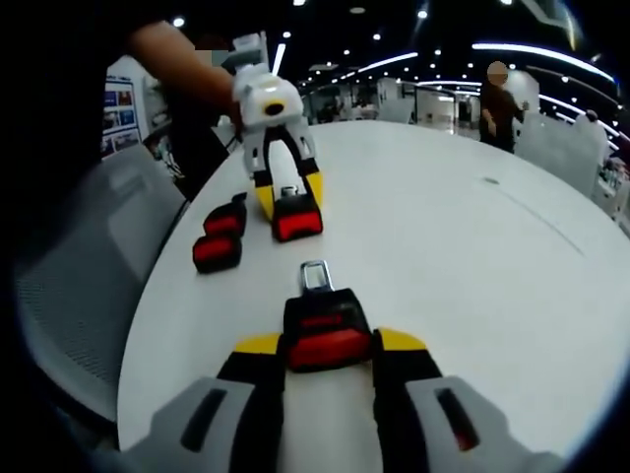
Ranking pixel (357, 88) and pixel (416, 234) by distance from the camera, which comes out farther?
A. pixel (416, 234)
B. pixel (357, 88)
B
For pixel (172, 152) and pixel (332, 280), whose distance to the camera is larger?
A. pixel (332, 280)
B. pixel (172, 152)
B
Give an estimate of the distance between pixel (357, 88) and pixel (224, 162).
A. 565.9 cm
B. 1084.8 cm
A
